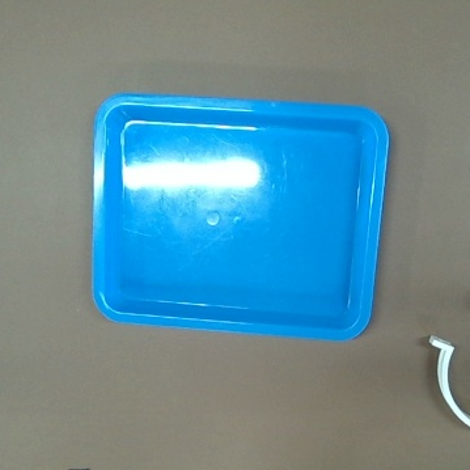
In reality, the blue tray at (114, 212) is 33 centimetres wide.
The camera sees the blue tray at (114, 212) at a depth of 61 centimetres.
